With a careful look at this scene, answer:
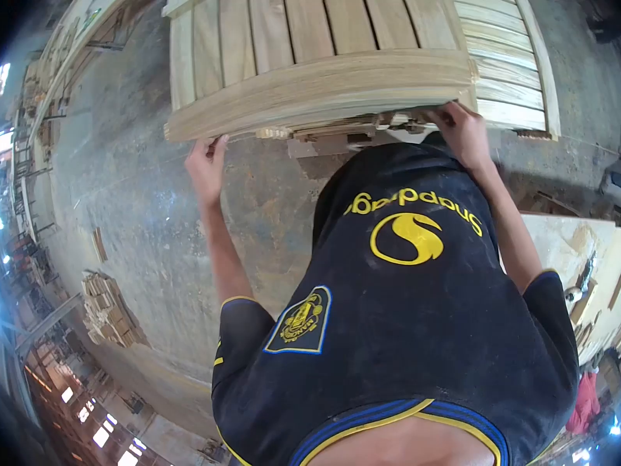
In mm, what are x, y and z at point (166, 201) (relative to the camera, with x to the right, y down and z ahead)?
(-1264, -278, 1800)

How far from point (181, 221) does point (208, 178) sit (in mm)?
1646

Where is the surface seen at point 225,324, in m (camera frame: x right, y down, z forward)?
(-0.124, 0.131, 0.312)

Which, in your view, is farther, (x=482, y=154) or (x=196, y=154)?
(x=196, y=154)

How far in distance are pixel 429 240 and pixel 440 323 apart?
3.57 inches

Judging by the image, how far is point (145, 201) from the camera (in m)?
1.83

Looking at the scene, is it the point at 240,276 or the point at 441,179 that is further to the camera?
the point at 240,276

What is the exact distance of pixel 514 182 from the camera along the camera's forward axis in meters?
1.07

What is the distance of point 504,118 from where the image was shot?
34.1 cm

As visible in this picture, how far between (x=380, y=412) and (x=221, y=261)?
1.225 feet

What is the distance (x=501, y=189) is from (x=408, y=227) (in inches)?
8.64

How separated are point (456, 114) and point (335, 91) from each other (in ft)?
0.65

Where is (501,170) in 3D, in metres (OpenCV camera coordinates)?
(1.175, -0.397, 1.091)

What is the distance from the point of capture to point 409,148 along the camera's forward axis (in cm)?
37.1

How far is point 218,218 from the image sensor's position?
0.42m

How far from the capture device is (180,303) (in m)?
2.16

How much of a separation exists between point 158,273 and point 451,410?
2607 millimetres

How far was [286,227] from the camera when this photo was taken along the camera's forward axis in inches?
61.69

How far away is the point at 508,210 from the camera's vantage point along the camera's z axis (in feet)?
0.92

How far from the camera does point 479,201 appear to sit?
297mm
